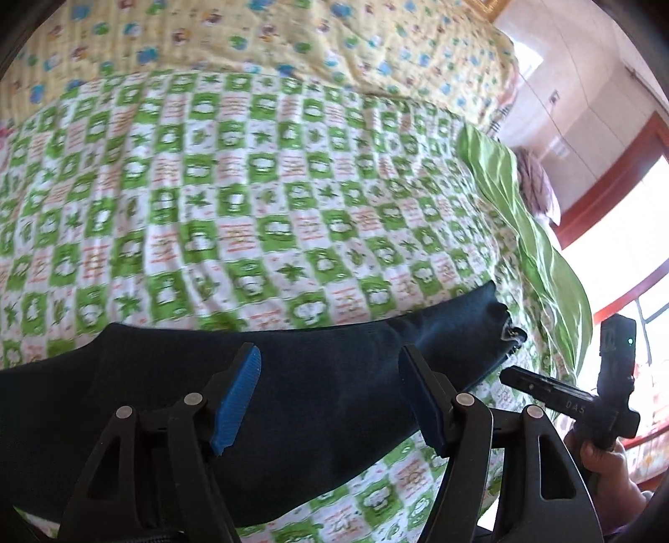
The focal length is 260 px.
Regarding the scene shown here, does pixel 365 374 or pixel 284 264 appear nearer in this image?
pixel 365 374

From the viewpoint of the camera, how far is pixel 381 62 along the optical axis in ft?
1.147

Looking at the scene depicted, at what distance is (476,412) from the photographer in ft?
0.209

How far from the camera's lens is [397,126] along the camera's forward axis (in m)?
0.409

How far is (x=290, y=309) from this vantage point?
225 mm

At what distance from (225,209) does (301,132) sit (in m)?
0.166

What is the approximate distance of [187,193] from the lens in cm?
23.2

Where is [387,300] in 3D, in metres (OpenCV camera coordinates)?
(0.064, 0.022, 0.273)

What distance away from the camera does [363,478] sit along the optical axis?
0.584 feet

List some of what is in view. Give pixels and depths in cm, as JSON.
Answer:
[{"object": "green pillow", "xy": [523, 234], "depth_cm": 47.4}]

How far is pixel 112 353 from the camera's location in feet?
0.448

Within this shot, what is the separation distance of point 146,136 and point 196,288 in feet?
0.671

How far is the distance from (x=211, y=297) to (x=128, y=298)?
7.8cm

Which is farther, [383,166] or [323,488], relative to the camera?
[383,166]

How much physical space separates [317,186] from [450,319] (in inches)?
9.12

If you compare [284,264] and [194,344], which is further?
[284,264]

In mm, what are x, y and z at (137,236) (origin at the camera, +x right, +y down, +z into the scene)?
(-181, -42, 192)

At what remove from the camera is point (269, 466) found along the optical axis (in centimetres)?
15.1
